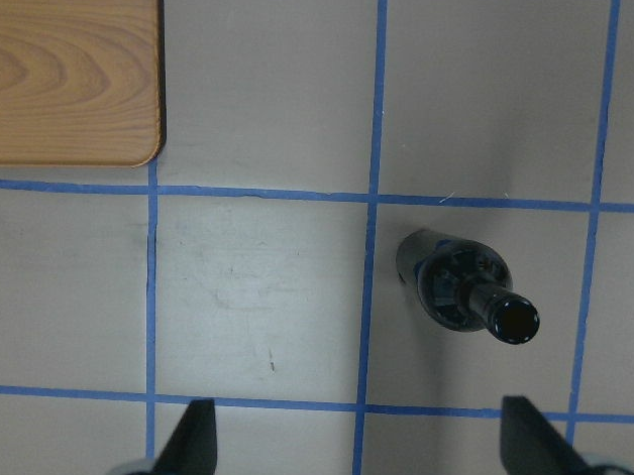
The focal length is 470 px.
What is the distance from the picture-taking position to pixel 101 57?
496 millimetres

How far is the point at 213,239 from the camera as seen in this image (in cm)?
51.5

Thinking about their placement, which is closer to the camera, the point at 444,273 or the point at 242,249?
the point at 444,273

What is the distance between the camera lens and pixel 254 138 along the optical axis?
1.653 ft

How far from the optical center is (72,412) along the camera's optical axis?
53.8cm

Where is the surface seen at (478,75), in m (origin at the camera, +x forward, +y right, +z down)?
(0.492, 0.170, -0.172)

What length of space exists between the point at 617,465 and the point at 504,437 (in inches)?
20.13

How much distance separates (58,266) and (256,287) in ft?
0.73

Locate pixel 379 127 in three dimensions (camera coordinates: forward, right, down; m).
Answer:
(0.500, 0.066, -0.118)

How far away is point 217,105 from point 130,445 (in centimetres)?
40.0

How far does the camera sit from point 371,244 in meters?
0.51

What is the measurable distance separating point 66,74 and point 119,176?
0.12m

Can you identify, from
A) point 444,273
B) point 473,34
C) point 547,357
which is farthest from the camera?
point 547,357

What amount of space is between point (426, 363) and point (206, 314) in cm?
25.3

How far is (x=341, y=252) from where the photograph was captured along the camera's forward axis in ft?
1.69

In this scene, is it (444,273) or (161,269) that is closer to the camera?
(444,273)

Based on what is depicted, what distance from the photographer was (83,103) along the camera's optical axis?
501 mm

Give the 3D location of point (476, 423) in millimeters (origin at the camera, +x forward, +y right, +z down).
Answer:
(530, 181, 212)

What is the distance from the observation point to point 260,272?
1.699 feet

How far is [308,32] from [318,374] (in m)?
0.37

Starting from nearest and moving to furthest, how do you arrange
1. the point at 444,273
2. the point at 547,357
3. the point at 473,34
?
1. the point at 444,273
2. the point at 473,34
3. the point at 547,357

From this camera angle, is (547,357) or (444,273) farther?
(547,357)

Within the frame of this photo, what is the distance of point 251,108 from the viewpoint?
0.50 meters
